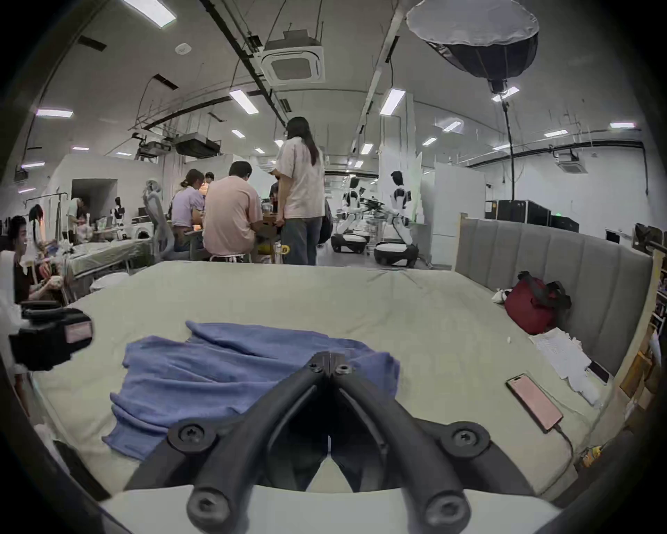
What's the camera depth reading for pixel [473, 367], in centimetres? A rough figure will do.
33 cm
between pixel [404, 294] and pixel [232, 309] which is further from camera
pixel [404, 294]
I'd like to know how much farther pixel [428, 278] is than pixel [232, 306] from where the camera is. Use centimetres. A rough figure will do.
37 cm
